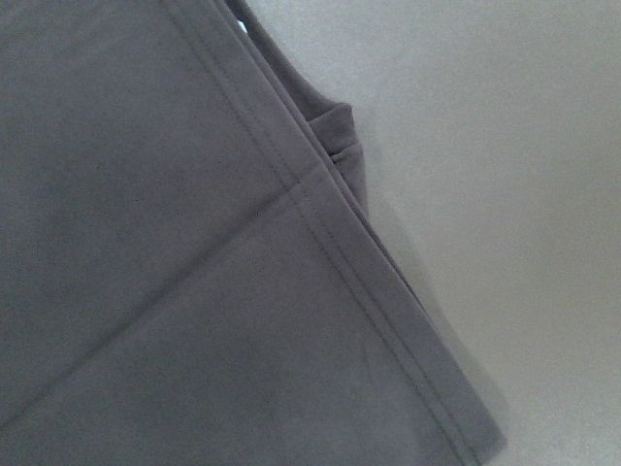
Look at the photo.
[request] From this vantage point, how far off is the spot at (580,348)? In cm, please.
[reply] 19.4 centimeters
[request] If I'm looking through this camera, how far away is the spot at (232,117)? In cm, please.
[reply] 20.4 centimeters
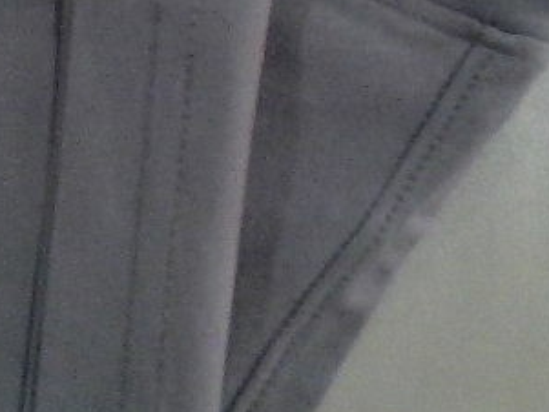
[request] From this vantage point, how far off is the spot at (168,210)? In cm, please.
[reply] 14.7 centimeters
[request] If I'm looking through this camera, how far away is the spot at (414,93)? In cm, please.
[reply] 15.5 centimeters
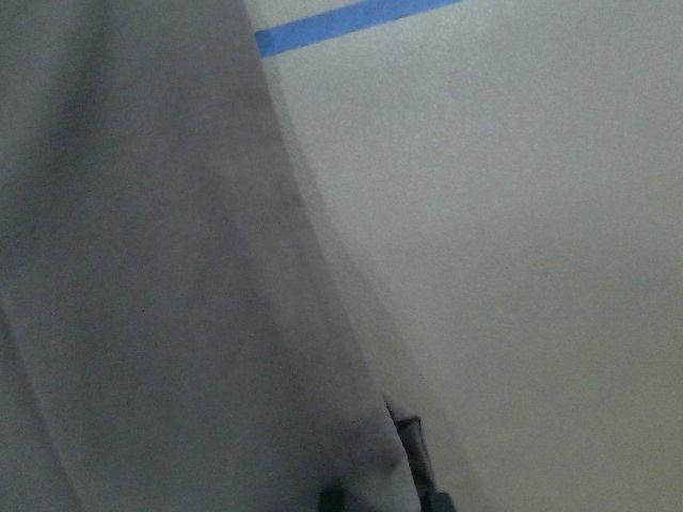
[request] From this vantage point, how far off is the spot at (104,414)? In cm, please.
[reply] 16.8 centimeters
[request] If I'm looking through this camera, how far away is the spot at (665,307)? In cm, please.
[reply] 15.6 centimeters
